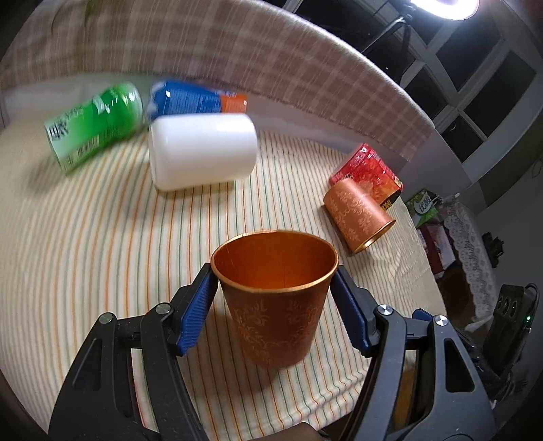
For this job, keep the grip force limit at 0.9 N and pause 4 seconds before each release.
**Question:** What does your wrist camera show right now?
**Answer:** It shows your black gripper fingers around an orange-brown cup, with green, blue, white, red and copper-coloured objects lying on a striped surface.

**Question:** I'd like the distance from the camera to pixel (372,268). I need it in m. Answer in JSON.
**Answer:** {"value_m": 0.270}

**Question:** How far from the camera would you say pixel (236,187) is in m? Answer in JSON.
**Answer:** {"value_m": 0.240}

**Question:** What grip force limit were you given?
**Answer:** The grip force limit is 0.9 N.

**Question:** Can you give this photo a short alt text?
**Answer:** A black gripper holds a copper-coloured cup above a striped cloth with other colourful objects lying around.

**Question:** What distance is the point at (274,298) from the camera at in m? Answer in JSON.
**Answer:** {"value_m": 0.086}

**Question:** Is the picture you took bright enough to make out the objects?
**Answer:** Yes, the scene is well lit and the objects are easy to make out.

**Question:** Camera-to-pixel (184,216) range in m? Answer in JSON.
**Answer:** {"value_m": 0.191}

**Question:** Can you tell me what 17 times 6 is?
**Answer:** 17 times 6 is 102.

